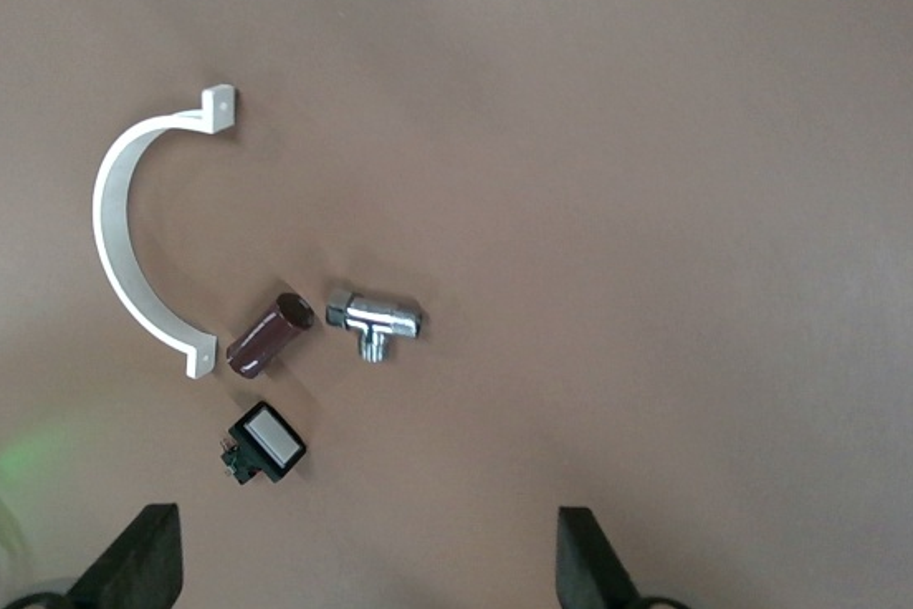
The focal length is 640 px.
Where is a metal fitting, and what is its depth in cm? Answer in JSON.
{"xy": [372, 323], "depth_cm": 39.4}
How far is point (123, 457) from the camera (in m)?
0.53
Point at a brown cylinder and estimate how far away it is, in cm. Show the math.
Location: (268, 333)
Edge pixels: (231, 366), (306, 301)
Apparent size = sqrt((306 - 231)^2 + (366 - 301)^2) = 99 px
Real size ≈ 6.8 cm
Distance from the camera = focal length * real size / apparent size = 640 * 6.8 / 99 = 44.0 cm
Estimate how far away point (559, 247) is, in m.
0.36
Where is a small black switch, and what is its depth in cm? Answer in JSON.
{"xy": [263, 444], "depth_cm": 44.3}
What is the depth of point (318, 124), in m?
0.38
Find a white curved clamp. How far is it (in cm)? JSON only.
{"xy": [113, 229], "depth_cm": 44.0}
